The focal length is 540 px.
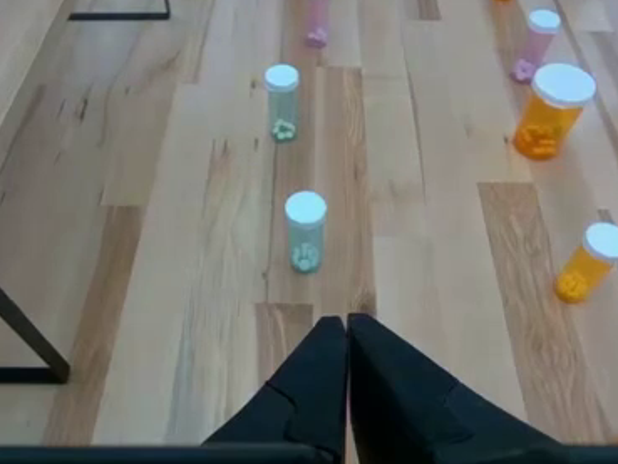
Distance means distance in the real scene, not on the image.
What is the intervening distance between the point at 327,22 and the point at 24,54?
34.8 centimetres

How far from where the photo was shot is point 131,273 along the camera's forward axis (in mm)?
388

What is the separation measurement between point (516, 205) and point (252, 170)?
0.214 metres

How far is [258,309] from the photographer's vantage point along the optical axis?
37.4cm

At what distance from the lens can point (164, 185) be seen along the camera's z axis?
0.439 meters

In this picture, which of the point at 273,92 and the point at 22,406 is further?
the point at 273,92

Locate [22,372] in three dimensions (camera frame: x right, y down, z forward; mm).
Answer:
(-185, 91, 340)

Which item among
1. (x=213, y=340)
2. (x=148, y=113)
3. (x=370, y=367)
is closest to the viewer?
(x=370, y=367)

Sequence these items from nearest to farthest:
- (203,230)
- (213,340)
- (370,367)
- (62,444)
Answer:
(370,367) < (62,444) < (213,340) < (203,230)

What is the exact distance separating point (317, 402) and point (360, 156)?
1.325 ft

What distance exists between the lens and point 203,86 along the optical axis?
512mm

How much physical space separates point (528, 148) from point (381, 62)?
0.167 m

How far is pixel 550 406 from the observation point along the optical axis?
337 millimetres

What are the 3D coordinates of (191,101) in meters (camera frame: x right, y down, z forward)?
(-0.108, -0.120, 0.499)

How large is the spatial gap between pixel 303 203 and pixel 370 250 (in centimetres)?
8.0

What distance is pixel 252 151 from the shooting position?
46.2cm

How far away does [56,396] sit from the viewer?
0.334m

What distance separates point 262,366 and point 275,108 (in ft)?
0.697

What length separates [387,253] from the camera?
404 mm

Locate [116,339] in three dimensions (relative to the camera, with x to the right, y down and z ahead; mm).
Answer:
(-129, 72, 358)

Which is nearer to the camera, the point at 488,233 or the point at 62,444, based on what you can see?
the point at 62,444

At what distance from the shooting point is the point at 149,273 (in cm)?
38.9

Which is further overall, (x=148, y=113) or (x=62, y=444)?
(x=148, y=113)
